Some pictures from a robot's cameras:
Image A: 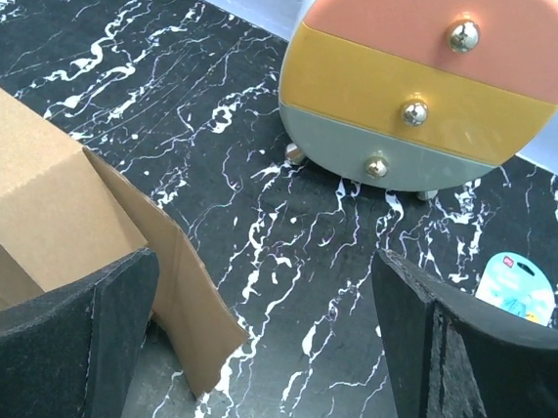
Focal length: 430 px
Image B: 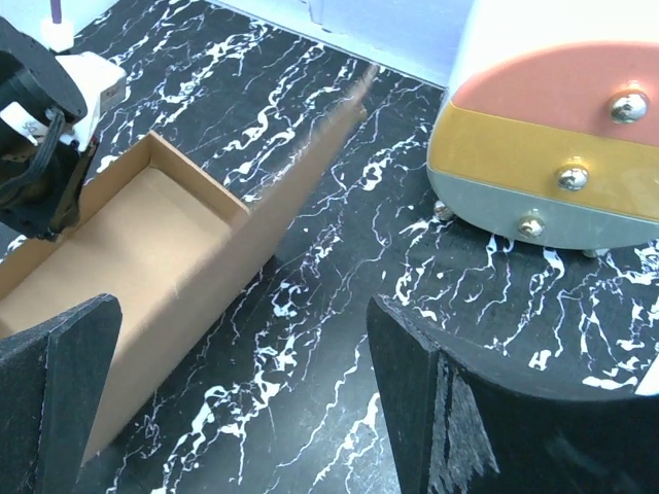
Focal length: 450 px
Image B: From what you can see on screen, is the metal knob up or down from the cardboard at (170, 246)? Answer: up
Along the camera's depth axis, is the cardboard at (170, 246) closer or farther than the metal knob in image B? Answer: farther
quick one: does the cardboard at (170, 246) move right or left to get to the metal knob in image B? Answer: right
